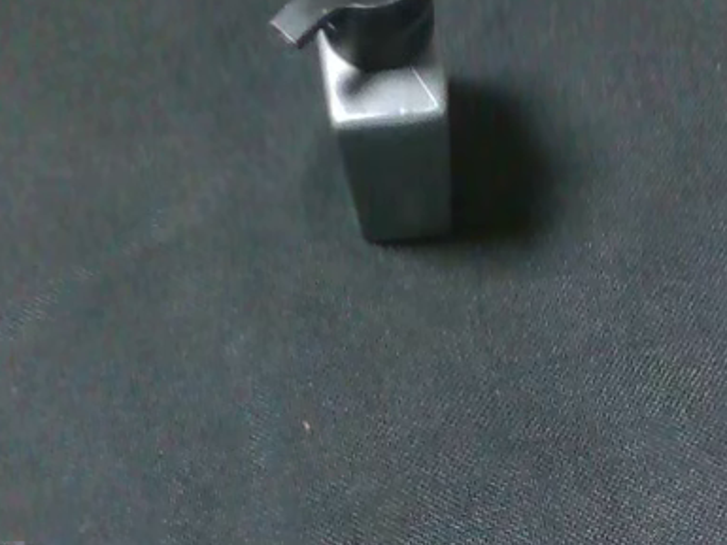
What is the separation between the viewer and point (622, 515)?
1.227ft

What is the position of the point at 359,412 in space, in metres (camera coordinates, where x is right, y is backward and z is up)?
(-0.001, -0.391, -0.048)

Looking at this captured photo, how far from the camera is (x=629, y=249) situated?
1.312 feet

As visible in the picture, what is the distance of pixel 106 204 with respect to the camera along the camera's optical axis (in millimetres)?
421

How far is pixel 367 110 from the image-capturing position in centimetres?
31.6

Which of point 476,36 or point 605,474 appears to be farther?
point 476,36

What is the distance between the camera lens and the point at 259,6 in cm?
43.9

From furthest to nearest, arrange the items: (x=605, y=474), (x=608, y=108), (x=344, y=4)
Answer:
(x=608, y=108), (x=605, y=474), (x=344, y=4)

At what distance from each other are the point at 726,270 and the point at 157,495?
0.209 m

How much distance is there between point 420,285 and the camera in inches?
15.84

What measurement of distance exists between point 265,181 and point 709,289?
0.161 m

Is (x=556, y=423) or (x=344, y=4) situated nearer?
(x=344, y=4)

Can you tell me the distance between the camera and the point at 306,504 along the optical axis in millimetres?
383

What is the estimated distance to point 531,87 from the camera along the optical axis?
0.421 metres

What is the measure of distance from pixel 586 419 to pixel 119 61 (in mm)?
216

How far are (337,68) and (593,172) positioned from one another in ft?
0.420

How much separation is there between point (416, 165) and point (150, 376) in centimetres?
12.6

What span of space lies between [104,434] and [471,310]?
133mm

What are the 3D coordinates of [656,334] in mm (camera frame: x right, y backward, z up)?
(100, -390, -21)

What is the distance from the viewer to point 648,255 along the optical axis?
15.69 inches

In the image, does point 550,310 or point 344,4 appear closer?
point 344,4

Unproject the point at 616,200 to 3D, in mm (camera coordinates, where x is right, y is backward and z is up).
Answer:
(90, -406, 25)

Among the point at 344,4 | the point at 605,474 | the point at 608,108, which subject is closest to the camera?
the point at 344,4
